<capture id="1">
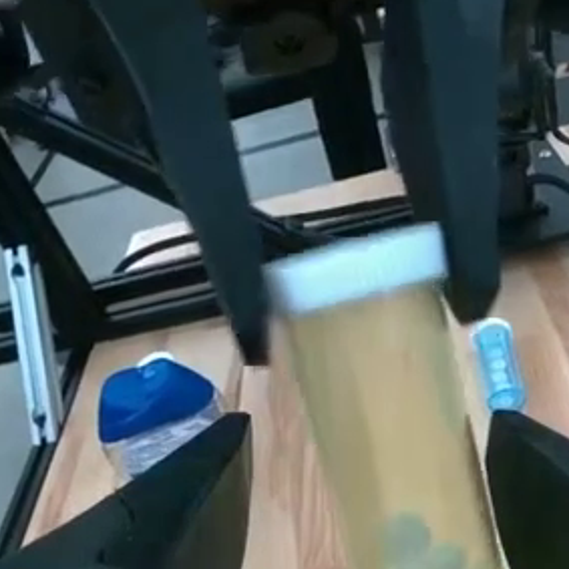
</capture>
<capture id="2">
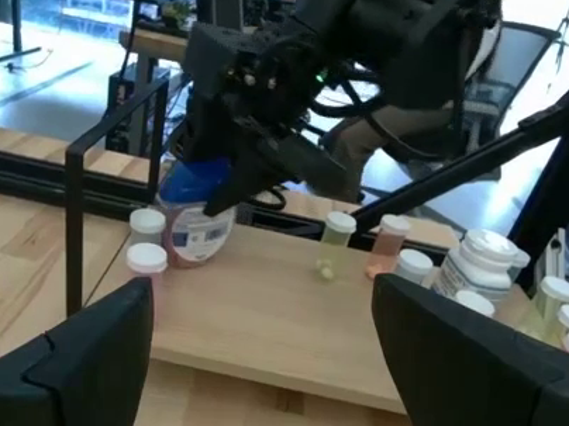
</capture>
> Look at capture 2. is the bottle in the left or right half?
right
